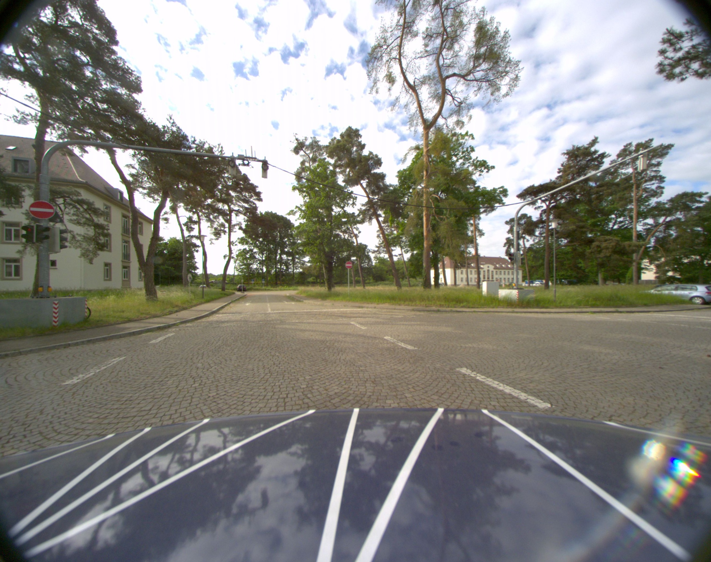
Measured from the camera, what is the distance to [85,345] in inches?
279

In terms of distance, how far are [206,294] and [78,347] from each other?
16.9m

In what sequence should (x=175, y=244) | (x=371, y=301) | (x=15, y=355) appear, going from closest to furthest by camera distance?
1. (x=15, y=355)
2. (x=371, y=301)
3. (x=175, y=244)

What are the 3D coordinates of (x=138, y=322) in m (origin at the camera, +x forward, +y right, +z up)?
(10.55, -9.22, -1.61)

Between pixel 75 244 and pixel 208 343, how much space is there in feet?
31.6

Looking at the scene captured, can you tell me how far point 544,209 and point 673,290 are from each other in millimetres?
13373

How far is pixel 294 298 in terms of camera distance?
30.0m

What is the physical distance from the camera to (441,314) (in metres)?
14.4

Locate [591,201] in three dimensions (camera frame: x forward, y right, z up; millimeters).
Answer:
(25807, 24259, 8447)

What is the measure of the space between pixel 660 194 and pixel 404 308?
49.5m

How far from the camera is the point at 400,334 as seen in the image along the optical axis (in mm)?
8373

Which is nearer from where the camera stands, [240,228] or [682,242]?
[240,228]

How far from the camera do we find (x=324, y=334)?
835cm

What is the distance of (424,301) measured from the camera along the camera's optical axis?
17.4 metres

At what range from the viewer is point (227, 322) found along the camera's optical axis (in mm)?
11252

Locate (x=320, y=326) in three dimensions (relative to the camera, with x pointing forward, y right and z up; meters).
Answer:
(9.72, -1.41, -1.68)

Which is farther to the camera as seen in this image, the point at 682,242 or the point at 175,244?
the point at 175,244

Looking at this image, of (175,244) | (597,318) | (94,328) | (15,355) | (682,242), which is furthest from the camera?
(175,244)

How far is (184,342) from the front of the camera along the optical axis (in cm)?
739

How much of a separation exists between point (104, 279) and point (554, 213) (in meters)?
51.6

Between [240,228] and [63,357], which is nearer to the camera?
[63,357]

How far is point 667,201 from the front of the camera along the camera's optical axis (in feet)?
166

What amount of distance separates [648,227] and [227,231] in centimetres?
8324
